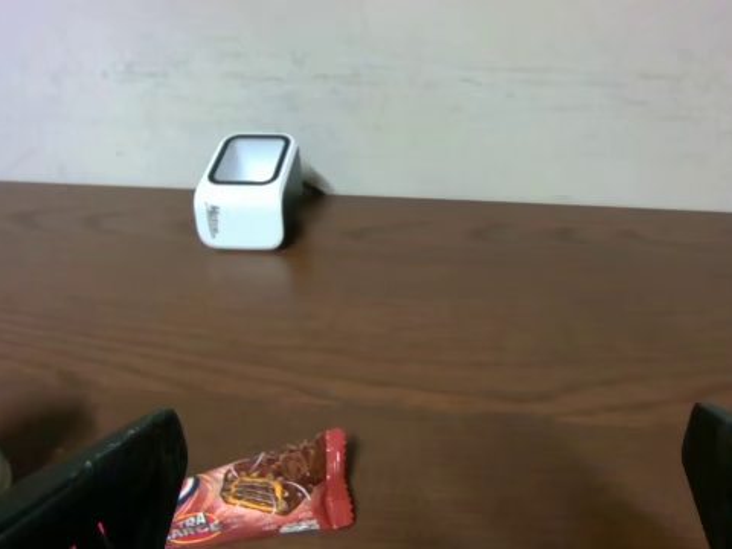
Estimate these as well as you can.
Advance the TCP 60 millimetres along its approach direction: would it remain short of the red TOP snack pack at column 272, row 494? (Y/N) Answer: Y.
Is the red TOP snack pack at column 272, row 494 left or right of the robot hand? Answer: left
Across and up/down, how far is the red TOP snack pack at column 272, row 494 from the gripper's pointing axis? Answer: Left: 78 millimetres, then down: 131 millimetres.
